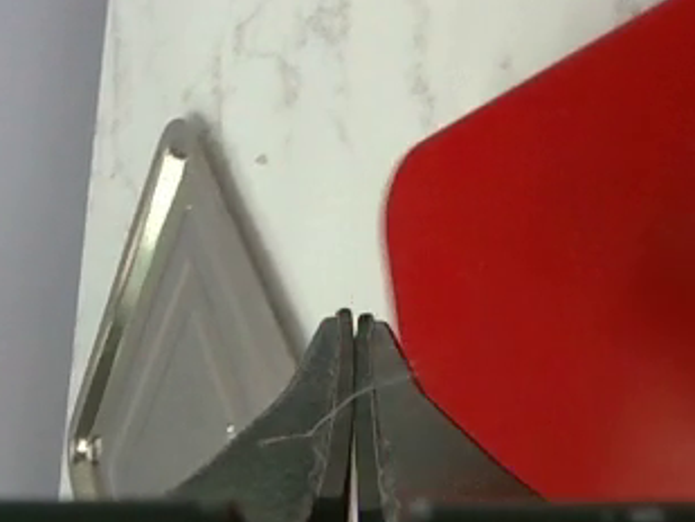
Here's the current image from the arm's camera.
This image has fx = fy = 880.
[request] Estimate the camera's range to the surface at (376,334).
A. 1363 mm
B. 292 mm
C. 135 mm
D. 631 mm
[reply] C. 135 mm
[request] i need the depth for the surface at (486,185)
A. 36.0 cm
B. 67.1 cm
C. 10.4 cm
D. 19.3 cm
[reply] D. 19.3 cm
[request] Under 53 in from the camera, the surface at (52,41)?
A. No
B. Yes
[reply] B. Yes
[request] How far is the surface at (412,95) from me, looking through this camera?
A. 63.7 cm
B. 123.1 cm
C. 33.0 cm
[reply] C. 33.0 cm
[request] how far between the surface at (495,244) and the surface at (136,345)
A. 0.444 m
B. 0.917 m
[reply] A. 0.444 m
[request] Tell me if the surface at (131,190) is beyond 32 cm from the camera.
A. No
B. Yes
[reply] B. Yes
